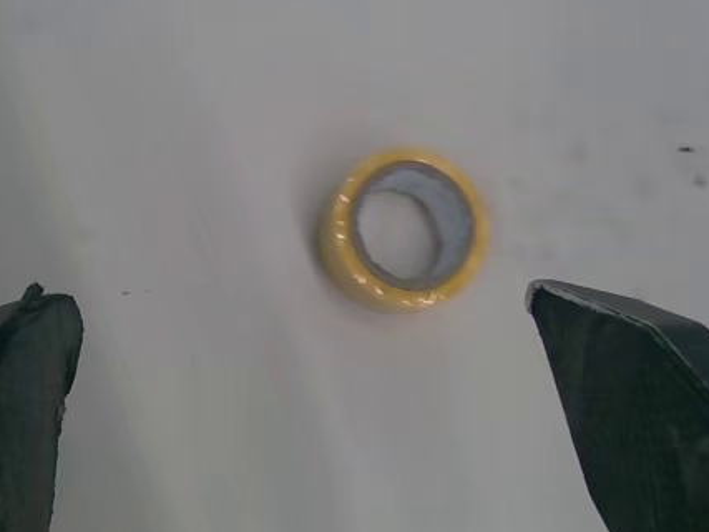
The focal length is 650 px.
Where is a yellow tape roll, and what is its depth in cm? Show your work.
Pixel: (420, 175)
Edge pixels: (345, 292), (463, 173)
Size in the image = √((463 − 345)² + (292 − 173)²) = 168 px
Real size ≈ 4.8 cm
Depth = focal length × real size / size in the image = 650 × 4.8 / 168 = 18.6 cm
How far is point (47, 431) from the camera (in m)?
0.083
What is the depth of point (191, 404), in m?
0.172
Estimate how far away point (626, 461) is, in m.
0.075
